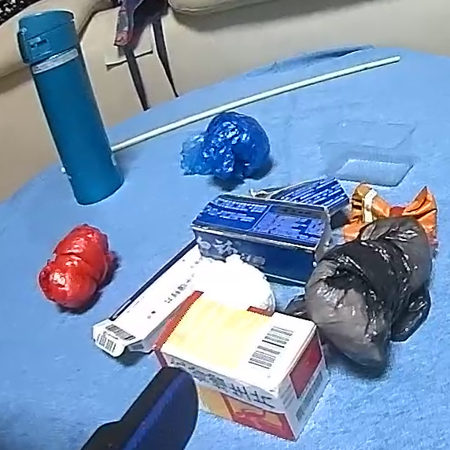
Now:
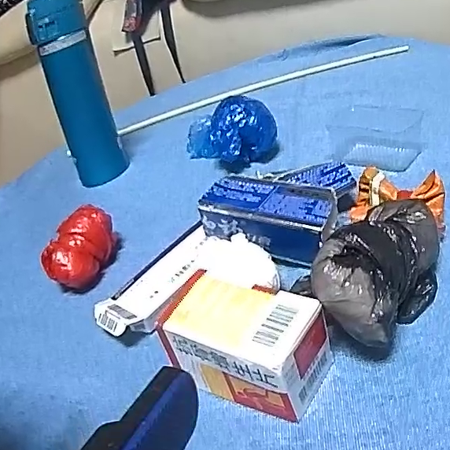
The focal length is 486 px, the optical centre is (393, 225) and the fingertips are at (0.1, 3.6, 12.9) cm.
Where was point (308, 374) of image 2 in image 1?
[305, 393]
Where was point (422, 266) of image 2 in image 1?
[415, 283]
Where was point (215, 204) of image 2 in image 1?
[210, 225]
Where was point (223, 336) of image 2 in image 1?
[219, 358]
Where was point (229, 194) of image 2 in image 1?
[223, 214]
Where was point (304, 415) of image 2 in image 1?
[302, 434]
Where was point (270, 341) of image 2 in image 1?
[266, 363]
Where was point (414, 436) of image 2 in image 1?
out of view
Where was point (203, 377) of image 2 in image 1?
[201, 397]
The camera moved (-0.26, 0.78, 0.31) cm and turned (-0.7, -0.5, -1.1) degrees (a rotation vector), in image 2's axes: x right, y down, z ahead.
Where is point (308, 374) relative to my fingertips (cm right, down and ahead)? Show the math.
Same point in image 1: (305, 393)
Lens distortion: too large to triangulate
Estimated depth ≈ 23.5 cm
Right of the camera ≈ -4.3 cm
Down from the camera ≈ 7.5 cm
From the fingertips = (right, down, depth) - fingertips = (-4.3, 7.5, 23.5) - (0.1, 3.6, 12.9) = (-4.4, 3.9, 10.6) cm
Between the fingers? no
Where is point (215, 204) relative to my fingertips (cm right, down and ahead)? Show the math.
Same point in image 1: (210, 225)
Lens distortion: large, but it has little effect on this depth
With the camera's turn undone = (210, 225) rotated by (0.7, 0.5, 1.1) degrees = (215, 216)
Disparity in y = 216 - 204 = 12 px
Pixels from centre = 216 - 225 = -9 px
Depth = (focal length * move down - pixels from centre * move ahead) / disparity = (486 * 0.78 - (-9) * 0.31) / 12 = (379.08 - (-2.79)) / 12 = 381.87 / 12 = 31.8 cm
Right of the camera ≈ -12.2 cm
Down from the camera ≈ -1.4 cm
From the fingertips = (right, down, depth) - fingertips = (-12.2, -1.4, 31.8) - (0.1, 3.6, 12.9) = (-12.3, -5.0, 18.9) cm
Between the fingers? no
